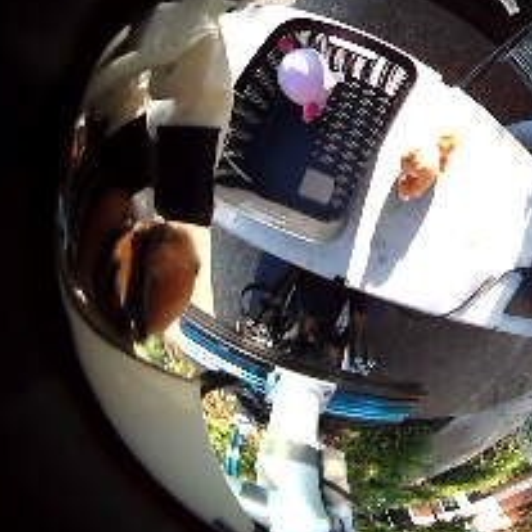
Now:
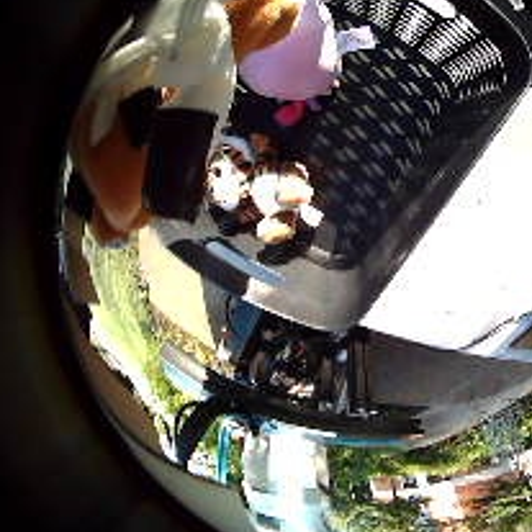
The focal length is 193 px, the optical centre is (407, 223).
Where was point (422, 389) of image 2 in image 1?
[441, 395]
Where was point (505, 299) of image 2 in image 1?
[478, 257]
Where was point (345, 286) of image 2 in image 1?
[336, 228]
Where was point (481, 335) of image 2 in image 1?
[467, 296]
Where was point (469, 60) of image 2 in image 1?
[396, 80]
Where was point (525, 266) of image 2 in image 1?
[487, 223]
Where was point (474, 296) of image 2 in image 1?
[447, 253]
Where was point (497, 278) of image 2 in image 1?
[463, 235]
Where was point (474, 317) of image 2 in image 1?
[454, 276]
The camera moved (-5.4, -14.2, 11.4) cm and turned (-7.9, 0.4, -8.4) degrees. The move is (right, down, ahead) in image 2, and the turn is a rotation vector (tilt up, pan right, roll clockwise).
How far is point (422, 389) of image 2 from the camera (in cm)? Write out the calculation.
In image 1: (441, 395)
Lens distortion: too large to triangulate
Depth ≈ 149.4 cm
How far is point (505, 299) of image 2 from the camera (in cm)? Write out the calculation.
In image 1: (478, 257)
Lens distortion: too large to triangulate
Depth ≈ 44.4 cm
